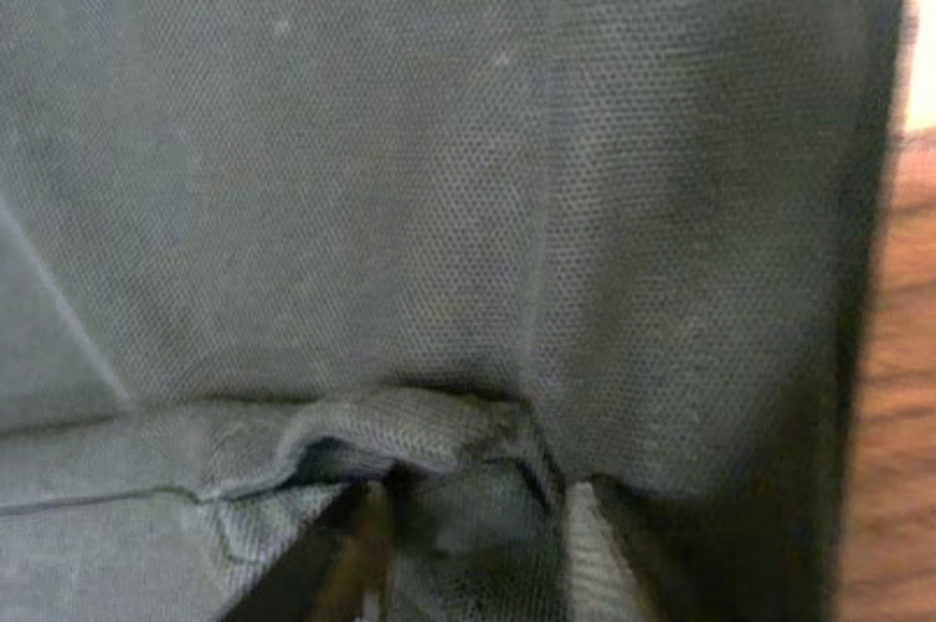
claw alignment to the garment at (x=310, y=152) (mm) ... left by 24, then up by 38
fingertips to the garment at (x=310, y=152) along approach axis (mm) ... 31
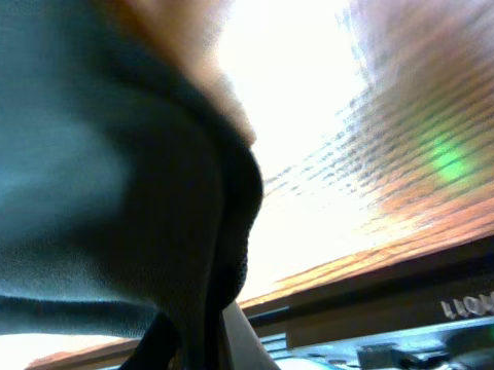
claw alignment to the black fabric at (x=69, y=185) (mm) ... left by 42, then up by 25
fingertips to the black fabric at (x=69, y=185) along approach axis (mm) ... 26
